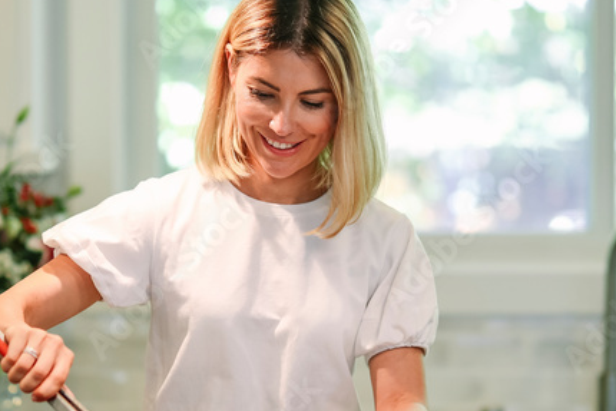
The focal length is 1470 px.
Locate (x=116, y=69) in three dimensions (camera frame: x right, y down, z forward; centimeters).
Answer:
(-44, -31, 341)

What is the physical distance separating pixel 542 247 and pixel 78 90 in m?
1.16

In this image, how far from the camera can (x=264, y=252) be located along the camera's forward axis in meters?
2.26

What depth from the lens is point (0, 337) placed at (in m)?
1.87

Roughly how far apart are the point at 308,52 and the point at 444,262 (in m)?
1.38

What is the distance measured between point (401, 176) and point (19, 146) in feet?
3.08

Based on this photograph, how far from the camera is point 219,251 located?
2.25 metres

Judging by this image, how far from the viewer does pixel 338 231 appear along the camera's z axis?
226 centimetres

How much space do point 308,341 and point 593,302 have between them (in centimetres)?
139

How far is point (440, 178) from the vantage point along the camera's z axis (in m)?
3.54

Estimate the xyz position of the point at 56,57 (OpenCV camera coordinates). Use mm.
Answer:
(-583, -341, 3428)

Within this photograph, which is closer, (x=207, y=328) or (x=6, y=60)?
(x=207, y=328)

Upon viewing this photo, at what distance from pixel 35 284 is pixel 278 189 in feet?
1.37

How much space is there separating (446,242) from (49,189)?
941 millimetres

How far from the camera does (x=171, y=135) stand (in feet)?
11.6

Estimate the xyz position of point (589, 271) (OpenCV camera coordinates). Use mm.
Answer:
(658, 154, 3433)

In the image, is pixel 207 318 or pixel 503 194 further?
pixel 503 194

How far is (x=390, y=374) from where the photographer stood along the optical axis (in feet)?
7.19

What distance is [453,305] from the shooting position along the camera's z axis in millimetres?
3427

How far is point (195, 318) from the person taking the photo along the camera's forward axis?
2.21 metres

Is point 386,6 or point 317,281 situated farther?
point 386,6
